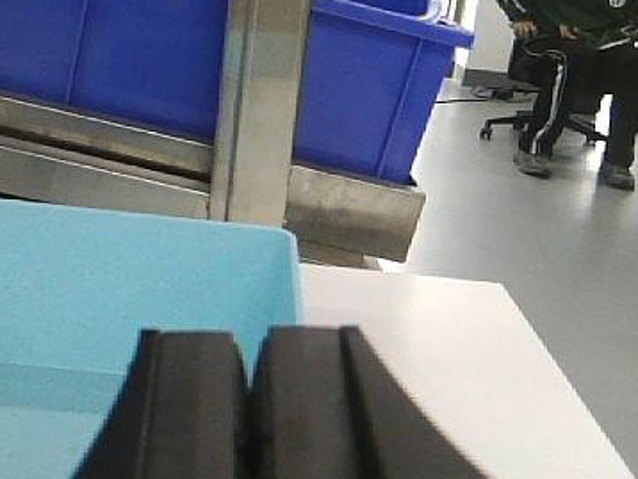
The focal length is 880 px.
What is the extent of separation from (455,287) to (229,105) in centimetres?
23.8

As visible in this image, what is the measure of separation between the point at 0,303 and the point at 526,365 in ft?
1.164

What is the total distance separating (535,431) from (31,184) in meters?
0.438

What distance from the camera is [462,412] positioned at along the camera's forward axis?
1.885ft

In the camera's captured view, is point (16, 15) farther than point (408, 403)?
Yes

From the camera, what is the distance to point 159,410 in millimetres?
93

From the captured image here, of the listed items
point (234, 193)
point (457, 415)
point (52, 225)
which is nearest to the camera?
point (52, 225)

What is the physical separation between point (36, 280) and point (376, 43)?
0.380m

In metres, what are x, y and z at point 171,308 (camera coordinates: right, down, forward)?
(-0.085, 0.040, 0.510)

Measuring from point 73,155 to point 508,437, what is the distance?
0.403 m

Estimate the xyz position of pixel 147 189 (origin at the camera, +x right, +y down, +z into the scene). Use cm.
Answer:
(-14.4, -4.1, 72.8)

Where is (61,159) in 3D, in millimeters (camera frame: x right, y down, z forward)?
(-216, -67, 722)

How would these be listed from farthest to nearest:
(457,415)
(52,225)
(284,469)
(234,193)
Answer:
1. (234,193)
2. (457,415)
3. (52,225)
4. (284,469)

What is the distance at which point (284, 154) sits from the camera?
2.344 feet

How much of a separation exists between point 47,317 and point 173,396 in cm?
43.4

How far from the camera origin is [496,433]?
1.835 ft

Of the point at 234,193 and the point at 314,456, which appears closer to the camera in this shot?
the point at 314,456

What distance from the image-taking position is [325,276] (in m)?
0.722

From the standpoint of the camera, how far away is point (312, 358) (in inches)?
4.09

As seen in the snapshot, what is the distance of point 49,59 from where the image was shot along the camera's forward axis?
73.6 centimetres

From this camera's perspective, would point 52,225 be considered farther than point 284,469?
Yes

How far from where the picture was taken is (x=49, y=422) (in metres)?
0.477

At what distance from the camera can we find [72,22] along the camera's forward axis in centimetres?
72.9
